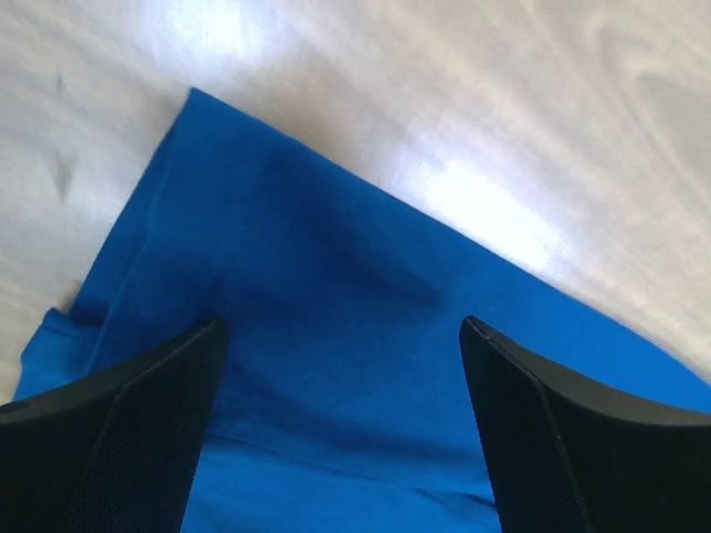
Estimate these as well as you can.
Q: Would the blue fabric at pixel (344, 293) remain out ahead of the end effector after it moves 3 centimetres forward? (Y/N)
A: N.
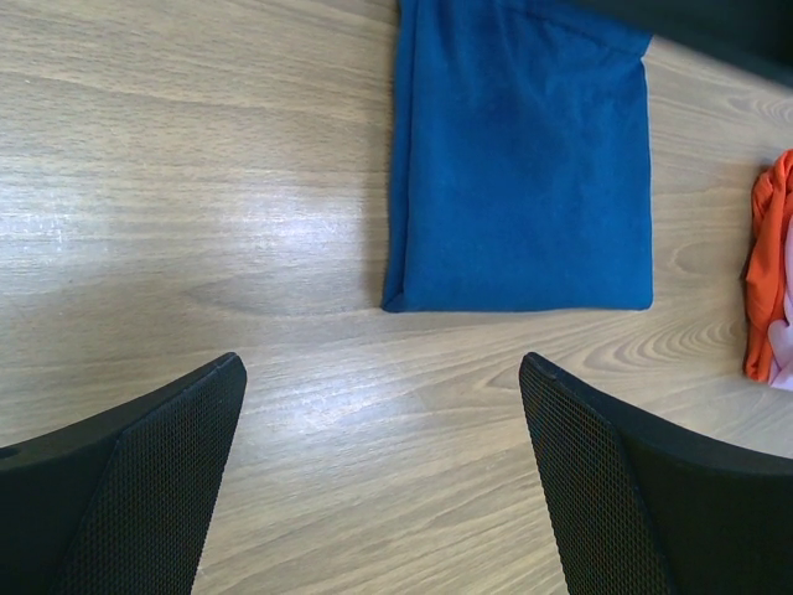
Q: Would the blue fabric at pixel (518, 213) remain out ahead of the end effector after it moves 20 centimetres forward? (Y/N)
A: N.
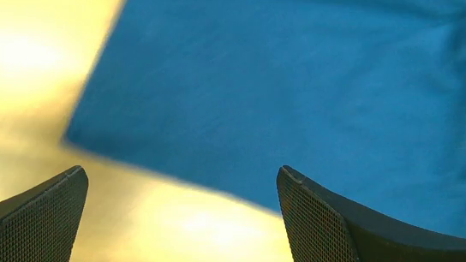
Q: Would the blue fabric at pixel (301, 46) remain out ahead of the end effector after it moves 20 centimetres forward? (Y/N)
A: N.
